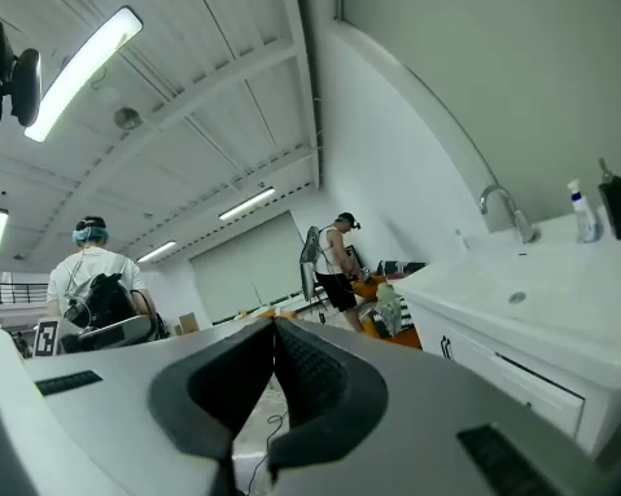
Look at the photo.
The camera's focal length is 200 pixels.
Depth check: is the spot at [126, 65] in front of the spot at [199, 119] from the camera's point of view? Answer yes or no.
Yes

